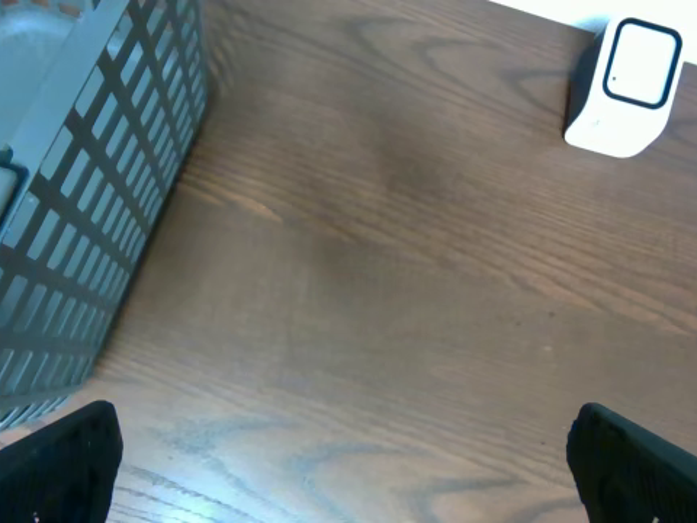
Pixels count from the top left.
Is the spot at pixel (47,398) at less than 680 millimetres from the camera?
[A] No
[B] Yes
[B] Yes

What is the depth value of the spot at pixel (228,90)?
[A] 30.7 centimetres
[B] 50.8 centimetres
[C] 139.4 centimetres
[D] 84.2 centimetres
[B] 50.8 centimetres

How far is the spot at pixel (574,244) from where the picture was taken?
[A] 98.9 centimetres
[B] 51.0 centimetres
[B] 51.0 centimetres

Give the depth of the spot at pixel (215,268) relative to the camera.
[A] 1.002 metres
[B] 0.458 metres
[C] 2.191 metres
[B] 0.458 metres

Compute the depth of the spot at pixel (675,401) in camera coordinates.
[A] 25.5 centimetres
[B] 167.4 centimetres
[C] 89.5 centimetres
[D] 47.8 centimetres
[D] 47.8 centimetres

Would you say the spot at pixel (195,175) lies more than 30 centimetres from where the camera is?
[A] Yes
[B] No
[A] Yes

